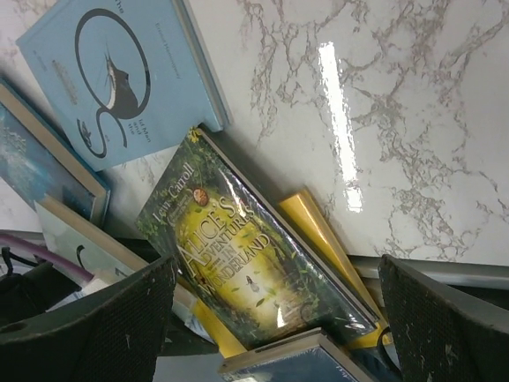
### Is it wrong to say the dark green-gold book at x=253, y=271 isn't to the right of the light blue book at x=120, y=68?
Yes.

### If you swept your eyes up from the bottom edge of the picture, which of the teal book at x=40, y=167 or the light blue book at x=120, y=68 would you come to first?
The teal book.

### Which of the two gets the larger horizontal pixel coordinate, the teal book at x=40, y=167 or the light blue book at x=120, y=68?
The light blue book.

### Swiping the teal book at x=40, y=167 away from the gripper: right or left, from the camera's view?
Left.

